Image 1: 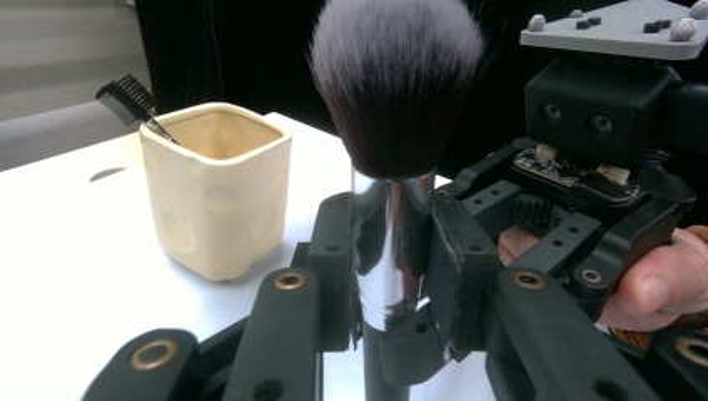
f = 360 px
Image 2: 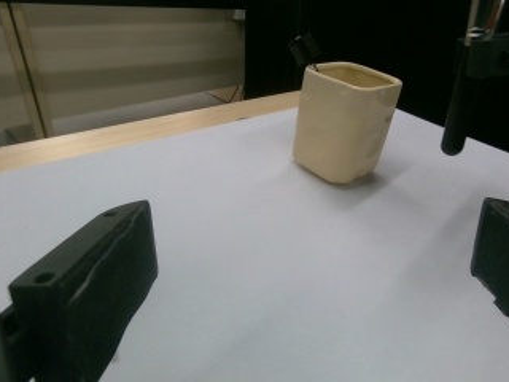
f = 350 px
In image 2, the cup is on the right.
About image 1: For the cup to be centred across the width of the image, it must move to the right.
